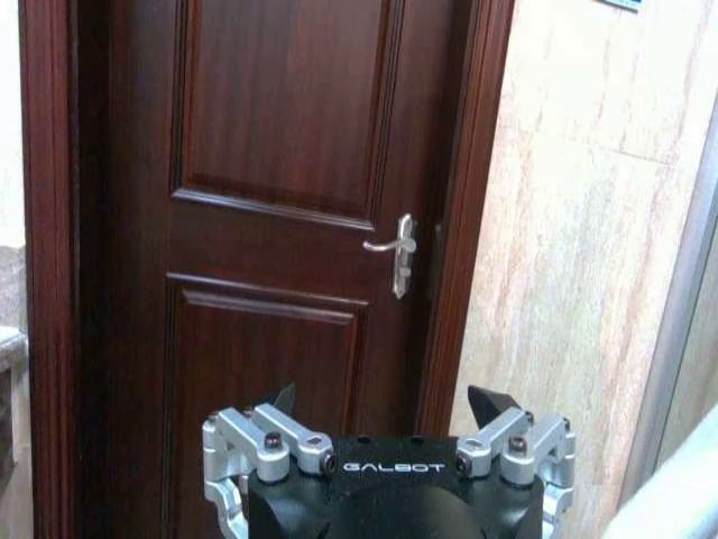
the dark wooden door at (281, 180) depth from viewpoint = 77 centimetres
the point at (589, 326) depth from viewpoint = 81 centimetres
the point at (175, 299) depth from viewpoint = 78 centimetres
